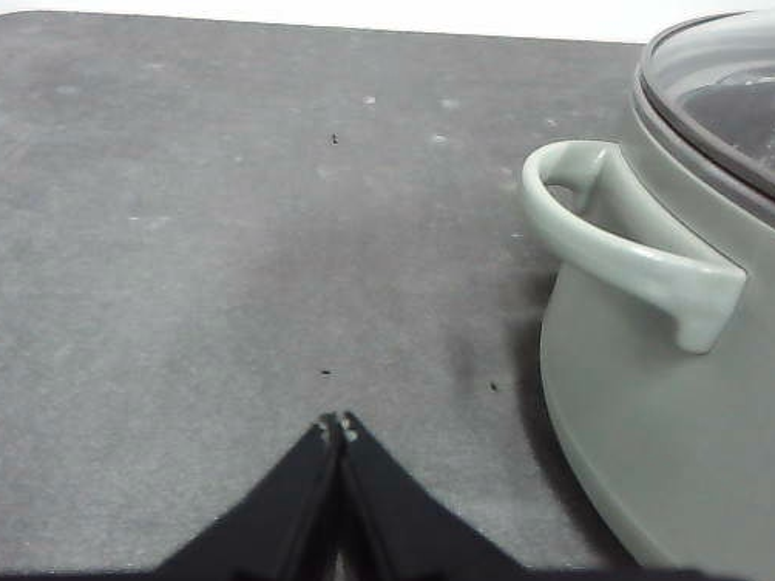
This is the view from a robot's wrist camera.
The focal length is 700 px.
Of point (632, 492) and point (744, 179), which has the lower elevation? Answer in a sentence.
It's point (632, 492).
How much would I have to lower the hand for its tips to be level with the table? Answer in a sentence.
I'd estimate 107mm.
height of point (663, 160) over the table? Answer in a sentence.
Its height is 128mm.
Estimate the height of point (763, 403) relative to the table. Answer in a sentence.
It's 93mm up.
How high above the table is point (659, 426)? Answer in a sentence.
Its height is 65mm.
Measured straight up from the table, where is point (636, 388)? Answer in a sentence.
It's 69mm up.
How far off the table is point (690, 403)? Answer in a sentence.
Its height is 79mm.
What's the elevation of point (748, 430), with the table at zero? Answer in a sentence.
It's 84mm up.
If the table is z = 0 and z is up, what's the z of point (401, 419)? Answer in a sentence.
Its height is 0mm.
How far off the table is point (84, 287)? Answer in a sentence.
It's 0mm up.
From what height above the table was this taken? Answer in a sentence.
The camera is at 207mm.
